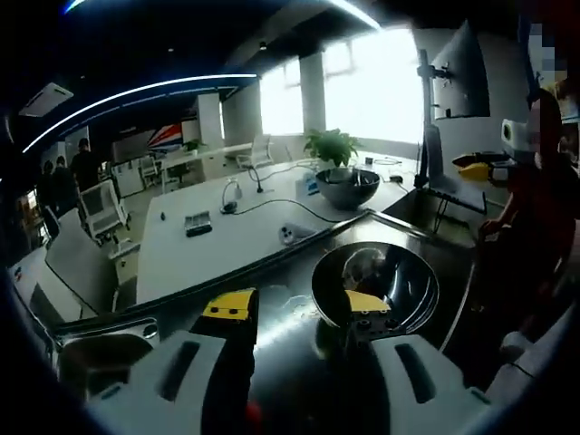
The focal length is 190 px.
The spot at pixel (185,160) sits 128.2 inches from the camera.
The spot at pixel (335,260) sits 12.1 inches from the camera.
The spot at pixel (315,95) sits 125.2 inches from the camera.
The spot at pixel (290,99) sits 145.6 inches from the camera.
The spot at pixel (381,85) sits 86.4 inches from the camera.
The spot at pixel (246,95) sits 193.0 inches from the camera.
